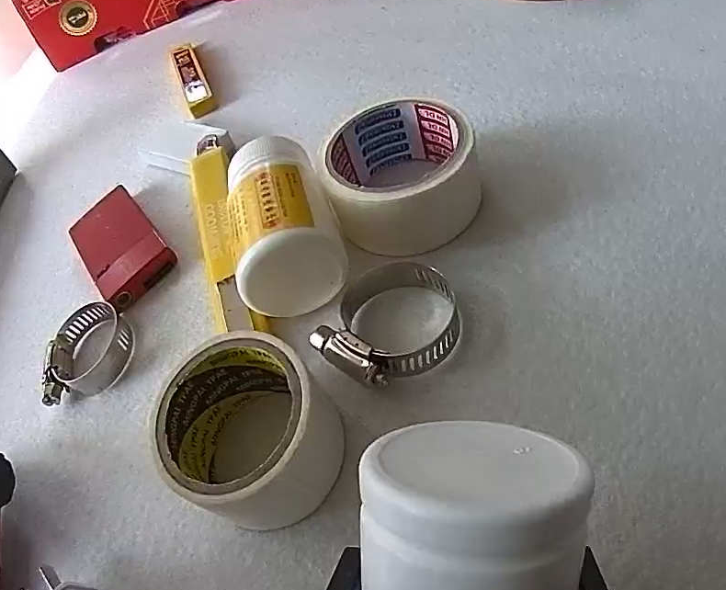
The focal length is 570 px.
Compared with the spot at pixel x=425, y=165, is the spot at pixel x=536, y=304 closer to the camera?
yes

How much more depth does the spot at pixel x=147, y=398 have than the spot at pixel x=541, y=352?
approx. 28 millimeters

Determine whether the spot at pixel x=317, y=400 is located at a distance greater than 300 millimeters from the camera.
no

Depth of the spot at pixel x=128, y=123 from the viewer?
approx. 309 millimeters

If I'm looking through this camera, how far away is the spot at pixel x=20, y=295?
approx. 247 millimeters

